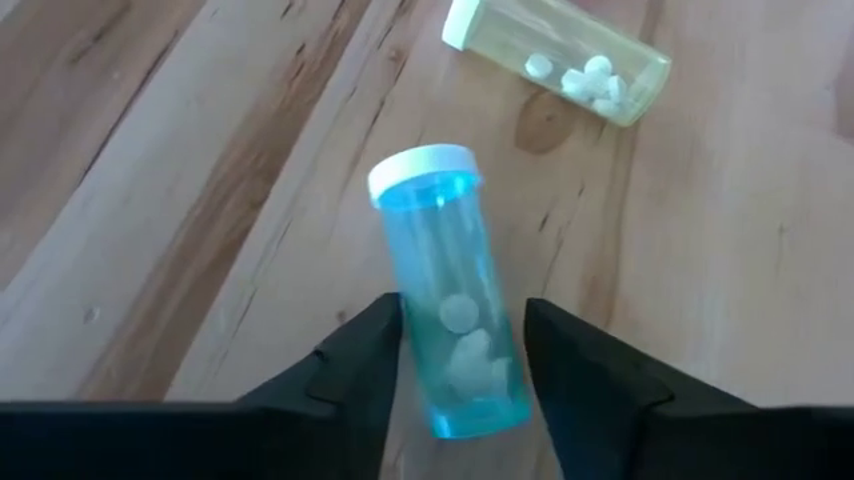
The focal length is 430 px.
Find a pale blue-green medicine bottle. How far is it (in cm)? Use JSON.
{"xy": [424, 180], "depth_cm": 9.6}
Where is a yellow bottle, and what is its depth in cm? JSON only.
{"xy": [538, 35], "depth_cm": 12.5}
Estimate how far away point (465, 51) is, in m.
0.134
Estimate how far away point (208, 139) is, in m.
0.114
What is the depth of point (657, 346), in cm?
11.5
